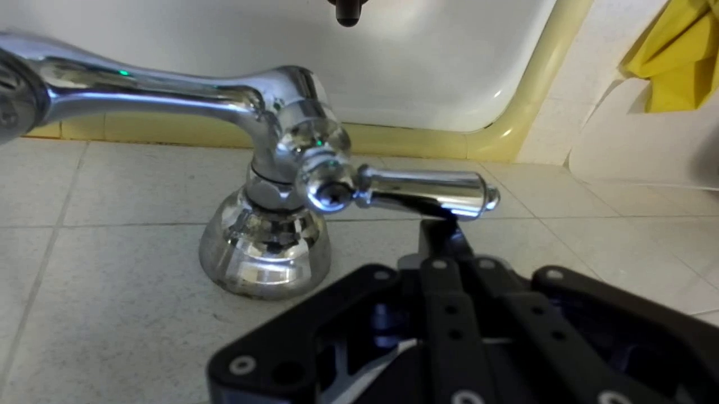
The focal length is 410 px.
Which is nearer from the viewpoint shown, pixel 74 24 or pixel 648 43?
pixel 74 24

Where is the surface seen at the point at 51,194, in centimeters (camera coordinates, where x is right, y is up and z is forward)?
(-17.1, 0.5, 22.7)

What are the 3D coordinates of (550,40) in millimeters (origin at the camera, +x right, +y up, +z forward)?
(167, 146, 368)

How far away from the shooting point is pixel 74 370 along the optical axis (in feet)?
0.51

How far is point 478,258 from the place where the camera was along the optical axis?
131 mm

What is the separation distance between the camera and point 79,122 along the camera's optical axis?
10.60 inches

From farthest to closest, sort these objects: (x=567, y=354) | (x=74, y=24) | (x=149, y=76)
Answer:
(x=74, y=24) → (x=149, y=76) → (x=567, y=354)

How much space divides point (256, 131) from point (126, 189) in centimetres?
12.6

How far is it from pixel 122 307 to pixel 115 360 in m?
0.03

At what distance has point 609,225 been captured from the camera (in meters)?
0.37

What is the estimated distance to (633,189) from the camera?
1.483 ft

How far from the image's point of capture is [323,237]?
0.23m

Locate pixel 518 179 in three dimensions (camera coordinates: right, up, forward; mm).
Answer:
(151, 24, 399)

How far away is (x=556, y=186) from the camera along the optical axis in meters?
0.41

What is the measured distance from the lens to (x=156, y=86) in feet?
0.49

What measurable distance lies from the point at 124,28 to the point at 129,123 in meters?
0.12

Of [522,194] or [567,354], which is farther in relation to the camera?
[522,194]

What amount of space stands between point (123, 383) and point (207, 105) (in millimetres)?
110

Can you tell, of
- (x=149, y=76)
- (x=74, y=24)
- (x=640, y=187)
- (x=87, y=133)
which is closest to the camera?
(x=149, y=76)

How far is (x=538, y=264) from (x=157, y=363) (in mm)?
247

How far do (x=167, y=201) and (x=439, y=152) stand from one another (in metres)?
0.24

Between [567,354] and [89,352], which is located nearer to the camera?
[567,354]

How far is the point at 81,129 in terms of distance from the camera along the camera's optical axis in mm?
273
